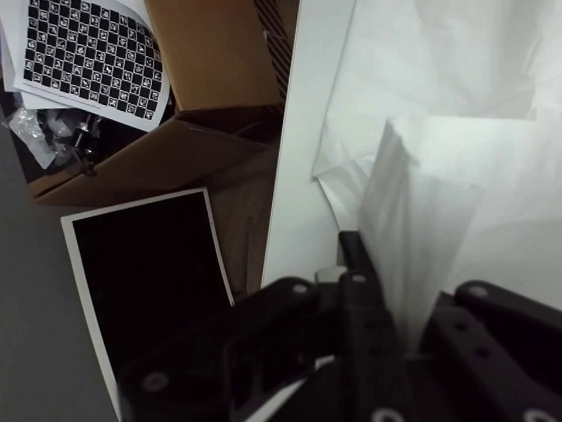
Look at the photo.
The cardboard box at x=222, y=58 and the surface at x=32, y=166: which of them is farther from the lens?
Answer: The surface at x=32, y=166
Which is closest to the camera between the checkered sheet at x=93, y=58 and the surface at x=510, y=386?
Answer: The surface at x=510, y=386
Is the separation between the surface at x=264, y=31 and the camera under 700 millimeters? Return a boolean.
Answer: False
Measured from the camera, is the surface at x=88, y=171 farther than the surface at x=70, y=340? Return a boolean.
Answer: False
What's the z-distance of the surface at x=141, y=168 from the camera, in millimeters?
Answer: Approximately 931 millimeters
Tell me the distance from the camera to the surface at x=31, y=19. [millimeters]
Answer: Approximately 794 millimeters
